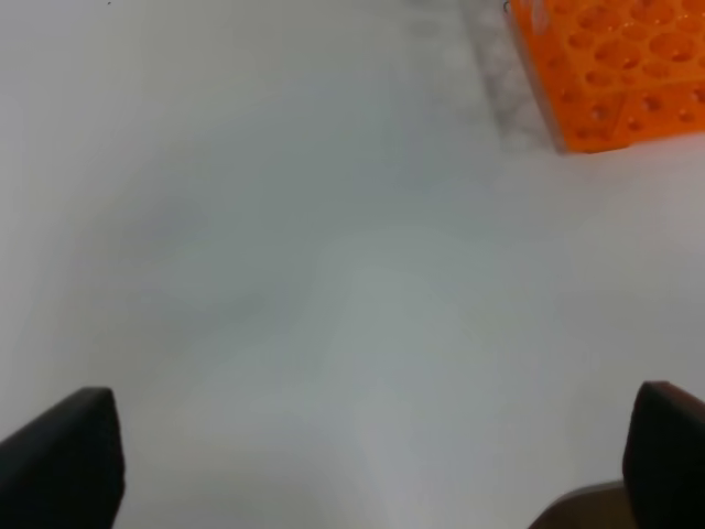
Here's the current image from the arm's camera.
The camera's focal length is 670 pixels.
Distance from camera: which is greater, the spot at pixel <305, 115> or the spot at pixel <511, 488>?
I think the spot at pixel <305, 115>.
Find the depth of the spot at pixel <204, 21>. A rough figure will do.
50 centimeters from the camera.
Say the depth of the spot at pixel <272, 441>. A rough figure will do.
That's 32 centimeters.
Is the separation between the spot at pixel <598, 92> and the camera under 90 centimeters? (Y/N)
Y
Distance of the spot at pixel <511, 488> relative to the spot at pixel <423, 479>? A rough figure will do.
Around 4 centimeters.
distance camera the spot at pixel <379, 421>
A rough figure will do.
Maybe 32 centimeters.
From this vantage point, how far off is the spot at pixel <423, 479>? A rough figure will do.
Looks like 31 centimeters.
